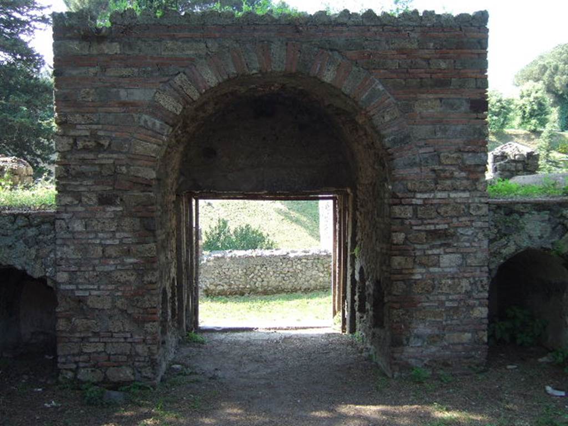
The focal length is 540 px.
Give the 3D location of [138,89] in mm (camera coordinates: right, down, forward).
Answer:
(-1492, -1275, 5555)

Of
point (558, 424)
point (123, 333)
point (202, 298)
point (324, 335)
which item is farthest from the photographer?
point (202, 298)

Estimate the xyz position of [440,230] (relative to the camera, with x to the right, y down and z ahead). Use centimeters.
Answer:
(170, 19, 584)

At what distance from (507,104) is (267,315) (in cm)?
2256

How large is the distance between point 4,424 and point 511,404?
4810mm

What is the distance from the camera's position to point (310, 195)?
8.30 m

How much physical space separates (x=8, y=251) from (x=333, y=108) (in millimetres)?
4027

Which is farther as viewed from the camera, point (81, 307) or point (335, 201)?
point (335, 201)

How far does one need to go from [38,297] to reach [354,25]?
5.32 m

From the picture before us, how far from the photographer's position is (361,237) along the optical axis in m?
7.54

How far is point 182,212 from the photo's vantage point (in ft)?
26.1

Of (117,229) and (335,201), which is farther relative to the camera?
(335,201)

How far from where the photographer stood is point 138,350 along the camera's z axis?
568cm

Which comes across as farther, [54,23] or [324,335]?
[324,335]

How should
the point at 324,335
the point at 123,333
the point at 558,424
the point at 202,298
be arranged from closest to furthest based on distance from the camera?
the point at 558,424, the point at 123,333, the point at 324,335, the point at 202,298

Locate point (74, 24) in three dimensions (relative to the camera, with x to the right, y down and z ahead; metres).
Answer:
(-2.13, -1.91, 5.48)

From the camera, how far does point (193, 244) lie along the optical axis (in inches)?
335

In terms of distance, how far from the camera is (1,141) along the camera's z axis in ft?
50.8

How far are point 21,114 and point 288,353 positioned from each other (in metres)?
11.8

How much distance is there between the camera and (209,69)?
556 centimetres

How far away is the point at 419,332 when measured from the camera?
5.87 metres

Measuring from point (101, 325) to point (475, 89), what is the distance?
4.67m

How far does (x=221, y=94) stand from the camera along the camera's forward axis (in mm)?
6363
